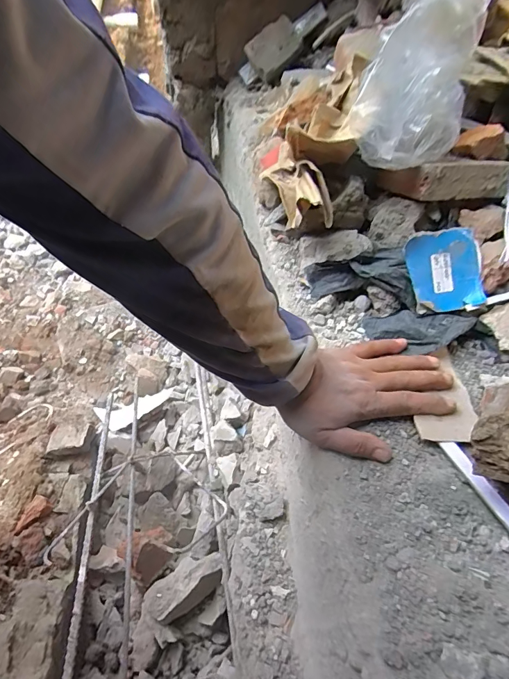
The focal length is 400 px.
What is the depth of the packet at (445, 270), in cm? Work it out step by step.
Endpoints: (439, 231), (453, 312)
Actual span ≈ 9.0 cm
Apparent span = √((453 - 439)² + (312 - 231)²) = 82 px
Depth = focal length × actual span / apparent span = 400 × 9.0 / 82 = 43.9 cm
